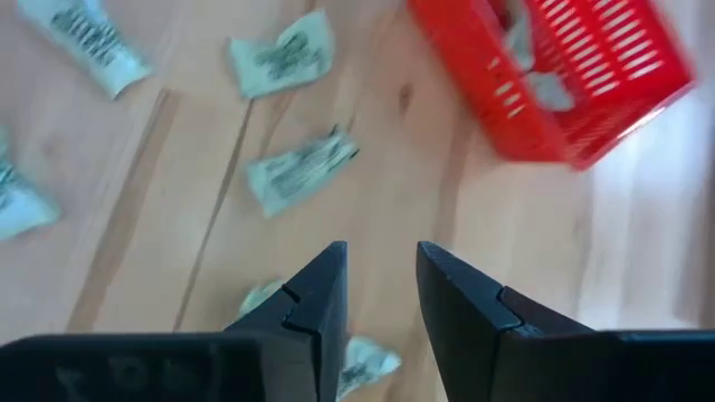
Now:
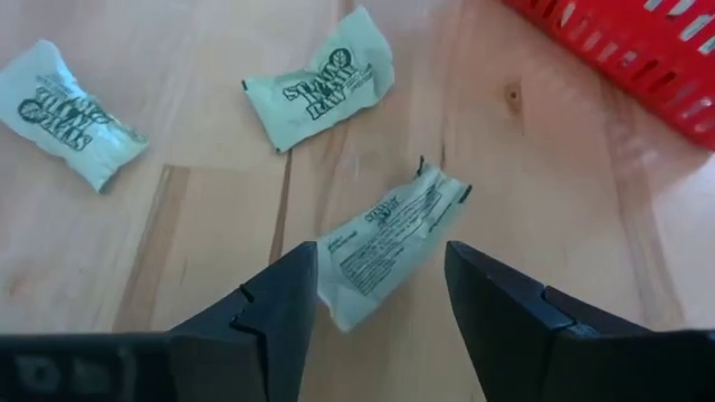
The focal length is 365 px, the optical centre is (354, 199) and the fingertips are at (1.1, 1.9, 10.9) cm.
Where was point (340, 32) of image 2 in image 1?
[302, 24]
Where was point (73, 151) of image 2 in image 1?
[97, 65]
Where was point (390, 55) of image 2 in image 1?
[332, 50]
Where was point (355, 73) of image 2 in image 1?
[306, 55]
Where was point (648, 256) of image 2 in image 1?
[446, 214]
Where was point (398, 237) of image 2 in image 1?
[308, 171]
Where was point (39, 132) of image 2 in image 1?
[71, 44]
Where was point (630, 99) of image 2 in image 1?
[475, 116]
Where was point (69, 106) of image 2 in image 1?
[95, 28]
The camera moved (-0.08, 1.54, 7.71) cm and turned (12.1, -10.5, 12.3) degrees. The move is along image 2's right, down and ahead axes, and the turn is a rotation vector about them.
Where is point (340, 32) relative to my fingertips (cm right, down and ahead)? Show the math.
Same point in image 1: (302, 24)
Lens distortion: small
With the camera's turn undone = (302, 24) rotated by (-12.1, 10.5, -12.3) degrees = (345, 120)
Parallax in y = 120 - 32 = 88 px
Pixels from centre = 120 - 199 = -79 px
Depth = (focal length * move down - pixels from centre * move ahead) / parallax = (365 * 1.54 - (-79) * 7.71) / 88 = (562.1 - (-609.09)) / 88 = 1171.19 / 88 = 13.3 cm
Right of the camera = (x - centre x) * depth / focal length = (340 - 354) * 13.3 / 365 = -0.5 cm
Down from the camera = (y - centre y) * depth / focal length = (32 - 199) * 13.3 / 365 = -6.1 cm
Offset = (right, down, depth) - fingertips = (-0.5, -6.1, 13.3) - (1.1, 1.9, 10.9) = (-1.6, -8.0, 2.4) cm
Between the fingers? no
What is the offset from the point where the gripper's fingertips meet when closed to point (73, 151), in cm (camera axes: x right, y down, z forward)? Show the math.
Same point in image 1: (97, 65)
Lens distortion: small
With the camera's turn undone = (97, 65) rotated by (-12.1, 10.5, -12.3) degrees = (182, 198)
Parallax in x = 182 - 73 = 109 px
Pixels from centre = 182 - 354 = -172 px
Depth = (focal length * move right - pixels from centre * move ahead) / parallax = (365 * (-0.08) - (-172) * 7.71) / 109 = (-29.2 - (-1326.12)) / 109 = 1296.92 / 109 = 11.9 cm
Right of the camera = (x - centre x) * depth / focal length = (73 - 354) * 11.9 / 365 = -9.2 cm
Down from the camera = (y - centre y) * depth / focal length = (151 - 199) * 11.9 / 365 = -1.6 cm
Offset = (right, down, depth) - fingertips = (-9.2, -1.6, 11.9) - (1.1, 1.9, 10.9) = (-10.3, -3.5, 1.0) cm
Between the fingers? no
